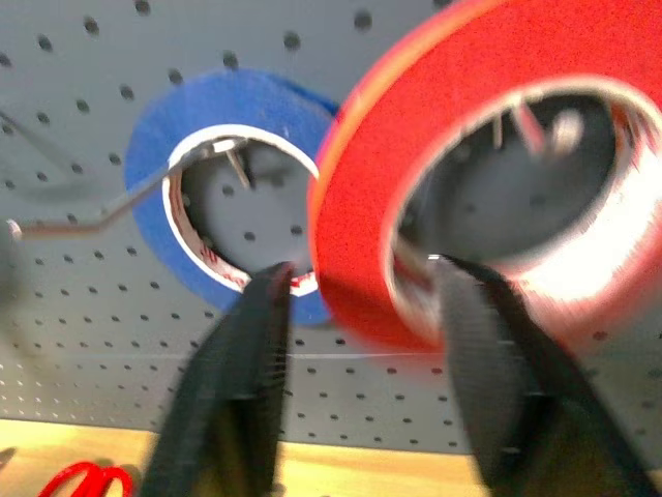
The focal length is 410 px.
Q1. I need the actual distance from the point at (143,271) to the point at (430,132), not the on-screen one. I need it in inches. Digits only.
A1. 6.9

Q2. how far between the point at (28,208) and the point at (137,76)
I need it in inches. Digits only.
A2. 4.2

Q3. The point at (634,197) or the point at (564,45), which one's closer?
A3. point at (564,45)

Q4. The point at (137,76) is how far from the camera in inches? Digits only.
A4. 6.0

Q5. The point at (430,132) — depth in inches? Digits only.
A5. 3.7

Q6. Work out how far the point at (143,271) is from the camera's viewpoint. I need it in inches. Digits only.
A6. 8.5

